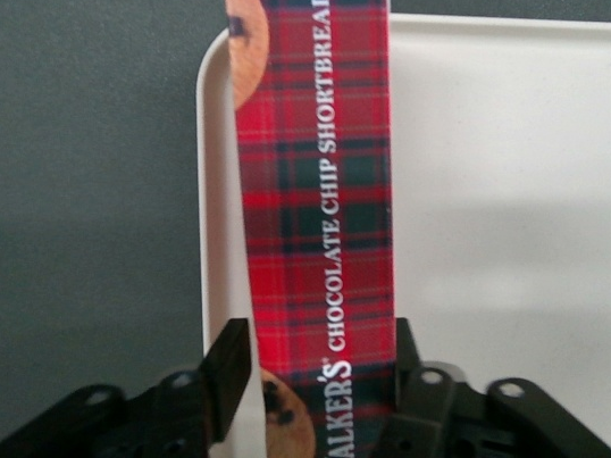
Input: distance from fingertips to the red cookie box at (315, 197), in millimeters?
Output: 74 mm
